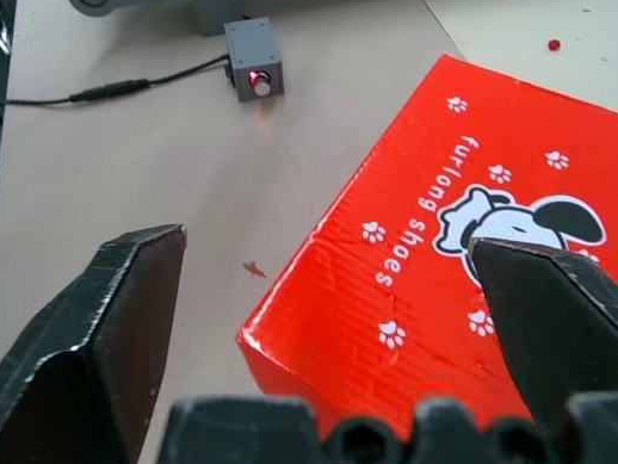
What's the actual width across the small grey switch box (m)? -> 0.039 m
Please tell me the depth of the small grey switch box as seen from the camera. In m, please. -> 0.359 m
